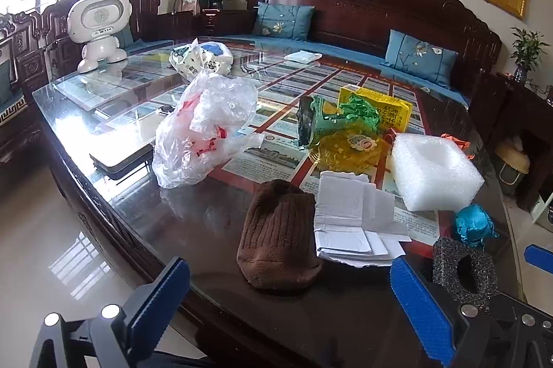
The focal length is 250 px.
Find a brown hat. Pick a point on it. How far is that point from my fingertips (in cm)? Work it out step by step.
Where the fingertips would meet: pixel (290, 254), depth ≈ 13.1 cm
Brown hat: pixel (279, 238), depth ≈ 17.4 cm
Ahead = object depth − fingertip depth = 17.4 − 13.1 = 4.3 cm
Right of the fingertips ≈ -0.8 cm
Down from the fingertips ≈ 0.0 cm
Total distance = √(ahead² + right² + down²) = √(4.3² + (-0.8)² + 0.0²) = 4.4 cm
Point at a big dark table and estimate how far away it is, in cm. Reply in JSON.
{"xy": [349, 331], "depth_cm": 14.4}
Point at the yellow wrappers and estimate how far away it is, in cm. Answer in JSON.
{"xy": [348, 150], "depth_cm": 26.4}
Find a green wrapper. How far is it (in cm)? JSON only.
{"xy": [329, 118], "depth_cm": 31.0}
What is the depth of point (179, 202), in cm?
21.3
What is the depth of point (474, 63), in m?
1.239
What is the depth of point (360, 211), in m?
0.203
